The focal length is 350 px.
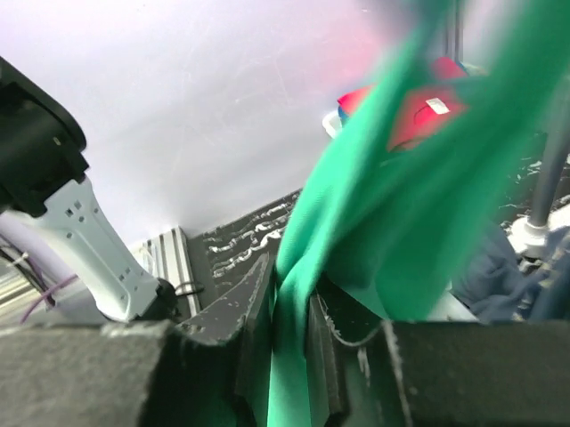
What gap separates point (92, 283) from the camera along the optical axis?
386mm

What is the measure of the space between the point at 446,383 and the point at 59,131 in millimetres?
347

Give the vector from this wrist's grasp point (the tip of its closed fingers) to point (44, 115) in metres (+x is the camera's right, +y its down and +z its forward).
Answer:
(-0.202, -0.104, 0.138)

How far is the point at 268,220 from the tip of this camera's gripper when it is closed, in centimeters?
58.0

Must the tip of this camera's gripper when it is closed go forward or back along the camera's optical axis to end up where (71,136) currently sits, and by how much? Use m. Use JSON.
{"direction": "forward", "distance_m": 0.155}

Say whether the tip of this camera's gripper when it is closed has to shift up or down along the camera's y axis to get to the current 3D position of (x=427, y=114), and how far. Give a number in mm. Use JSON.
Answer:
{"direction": "up", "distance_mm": 208}

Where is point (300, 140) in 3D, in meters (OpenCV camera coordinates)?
(0.027, -0.173, 0.783)

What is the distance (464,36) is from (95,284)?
0.833m

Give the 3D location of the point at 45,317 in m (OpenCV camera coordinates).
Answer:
(-0.490, 0.202, 0.696)

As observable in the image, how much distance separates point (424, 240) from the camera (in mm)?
130

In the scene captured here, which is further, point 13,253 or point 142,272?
point 13,253

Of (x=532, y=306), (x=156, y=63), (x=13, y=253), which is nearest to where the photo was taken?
(x=532, y=306)

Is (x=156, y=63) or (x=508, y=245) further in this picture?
(x=156, y=63)

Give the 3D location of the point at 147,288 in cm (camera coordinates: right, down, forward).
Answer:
(-17.6, 8.9, 43.2)

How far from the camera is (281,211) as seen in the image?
0.735 m

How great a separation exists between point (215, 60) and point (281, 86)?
5.56 inches

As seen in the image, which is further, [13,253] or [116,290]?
[13,253]

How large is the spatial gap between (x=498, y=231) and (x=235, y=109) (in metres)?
0.513

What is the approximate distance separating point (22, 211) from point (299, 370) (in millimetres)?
294

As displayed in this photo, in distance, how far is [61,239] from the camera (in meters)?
0.326

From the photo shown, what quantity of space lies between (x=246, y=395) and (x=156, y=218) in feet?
2.516

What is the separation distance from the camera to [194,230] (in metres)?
0.823

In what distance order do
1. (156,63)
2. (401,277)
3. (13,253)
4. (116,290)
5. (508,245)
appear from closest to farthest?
(401,277) < (116,290) < (508,245) < (156,63) < (13,253)

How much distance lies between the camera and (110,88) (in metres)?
0.607

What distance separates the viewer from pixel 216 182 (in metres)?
0.771

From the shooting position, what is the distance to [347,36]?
694mm

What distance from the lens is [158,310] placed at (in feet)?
1.499
